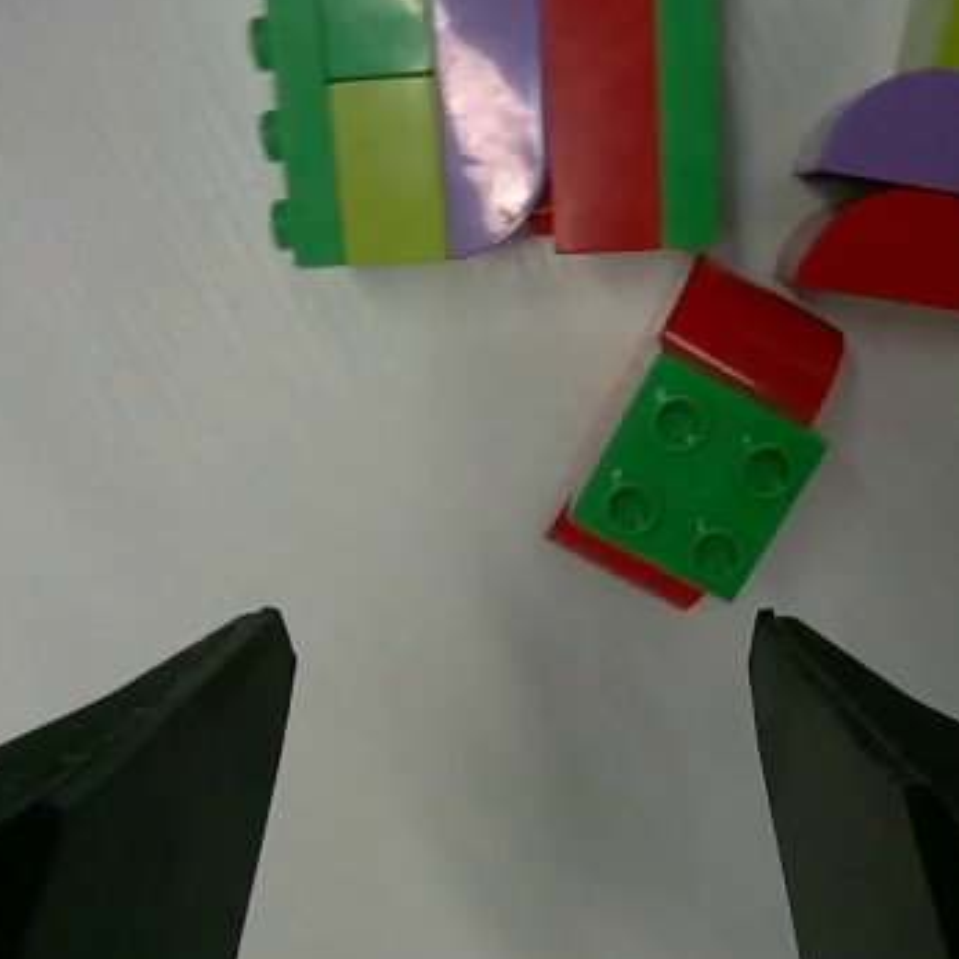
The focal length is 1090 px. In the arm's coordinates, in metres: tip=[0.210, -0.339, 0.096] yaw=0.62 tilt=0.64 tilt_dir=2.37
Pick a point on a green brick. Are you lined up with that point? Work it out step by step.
Green brick: at (692, 476)
Spot straight below the gripper: (571, 526)
Gap right in the image ≈ 0.023 m
Gap up in the image ≈ 0.017 m
Image right, in the arm's axes = (cos(yaw), sin(yaw)) = (cos(0.62), sin(0.62)) = (0.814, 0.581)
Image up, in the arm's axes = (-sin(yaw), cos(yaw)) = (-0.581, 0.814)
Move = gap right × image right + gap up × image up = 0.023 × (0.814, 0.581) + 0.017 × (-0.581, 0.814) = (0.009, 0.027) m
Goal = tip + move = (0.210, -0.339) + (0.009, 0.027) = (0.219, -0.312) m
Distance to move = √(0.009² + 0.027²) = 0.028 m
Lined up (within 0.02 m)? 0.028 ≥ 0.02, so no
